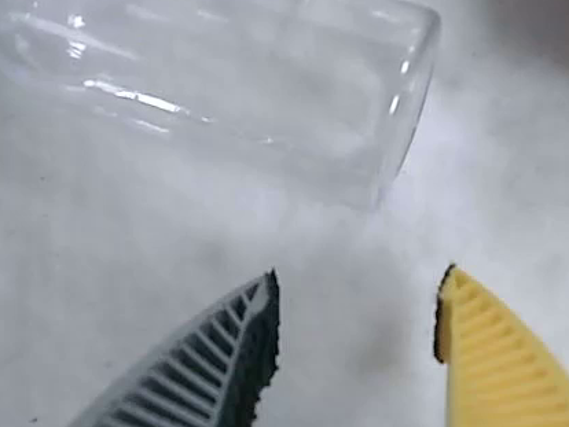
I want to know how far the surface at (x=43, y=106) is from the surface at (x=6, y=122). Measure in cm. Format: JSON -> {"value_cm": 1.2}
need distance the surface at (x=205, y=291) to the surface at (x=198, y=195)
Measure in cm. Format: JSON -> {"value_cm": 2.7}
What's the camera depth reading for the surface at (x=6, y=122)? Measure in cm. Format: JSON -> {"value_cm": 18.9}
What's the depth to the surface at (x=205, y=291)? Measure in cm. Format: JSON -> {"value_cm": 17.2}
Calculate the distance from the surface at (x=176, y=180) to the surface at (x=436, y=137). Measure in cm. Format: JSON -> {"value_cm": 7.3}
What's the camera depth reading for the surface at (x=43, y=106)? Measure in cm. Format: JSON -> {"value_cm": 18.7}
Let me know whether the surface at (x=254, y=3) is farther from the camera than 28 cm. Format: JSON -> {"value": false}
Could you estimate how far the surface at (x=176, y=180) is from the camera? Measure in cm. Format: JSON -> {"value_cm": 17.7}
